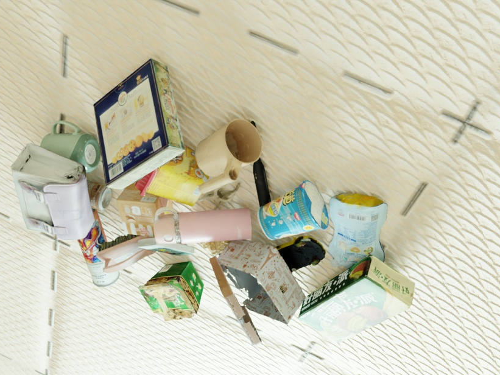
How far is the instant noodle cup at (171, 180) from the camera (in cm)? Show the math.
Opposite edges: (140, 194), (194, 155)
True size parallel to the image plane ≈ 13.2 cm
Size in pixels = √((194 − 140)² + (194 − 155)²) = 67 px
Focal length ≈ 560 px
Distance = focal length × true size ÷ size in pixels = 560 × 13.2 ÷ 67 = 110.3 cm
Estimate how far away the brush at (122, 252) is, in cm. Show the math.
Opposite edges: (103, 271), (153, 251)
True size parallel to the image plane ≈ 12.5 cm
Size in pixels = √((153 − 103)² + (271 − 251)²) = 54 px
Distance = focal length × true size ÷ size in pixels = 560 × 12.5 ÷ 54 = 129.6 cm
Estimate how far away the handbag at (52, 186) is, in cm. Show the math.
Opposite edges: (53, 152), (53, 235)
True size parallel to the image plane ≈ 17.5 cm
Size in pixels = 235 − 152 = 83 px
Distance = focal length × true size ÷ size in pixels = 560 × 17.5 ÷ 83 = 118.1 cm
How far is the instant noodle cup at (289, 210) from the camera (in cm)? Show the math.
Opposite edges: (260, 225), (324, 201)
True size parallel to the image plane ≈ 13.1 cm
Size in pixels = √((324 − 260)² + (225 − 201)²) = 68 px
Distance = focal length × true size ÷ size in pixels = 560 × 13.1 ÷ 68 = 107.9 cm
